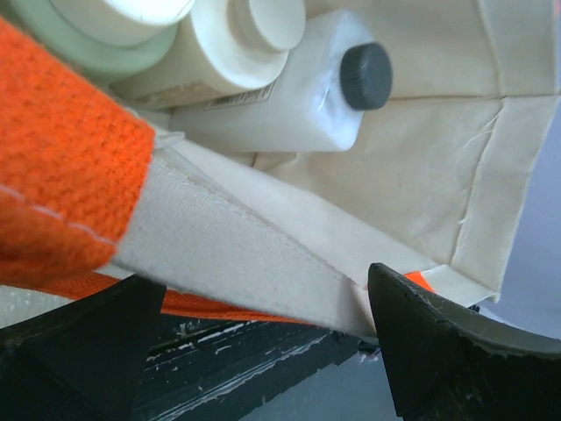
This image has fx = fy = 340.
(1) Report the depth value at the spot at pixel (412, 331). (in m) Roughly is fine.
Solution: 0.10 meters.
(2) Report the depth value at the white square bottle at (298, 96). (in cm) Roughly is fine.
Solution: 18 centimeters.
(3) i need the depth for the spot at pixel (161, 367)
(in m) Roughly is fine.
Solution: 0.31 meters.
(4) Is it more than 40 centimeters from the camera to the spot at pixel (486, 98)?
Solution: No.
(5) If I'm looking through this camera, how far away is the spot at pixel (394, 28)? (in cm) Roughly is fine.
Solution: 20 centimeters.
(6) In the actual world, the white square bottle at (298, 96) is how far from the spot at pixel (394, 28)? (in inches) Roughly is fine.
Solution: 3 inches.
